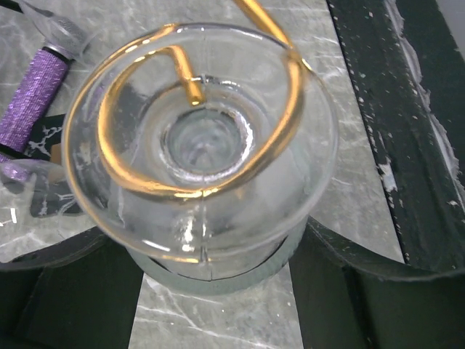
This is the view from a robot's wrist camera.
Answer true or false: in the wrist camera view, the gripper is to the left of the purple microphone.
False

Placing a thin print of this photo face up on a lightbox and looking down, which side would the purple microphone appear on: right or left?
Left

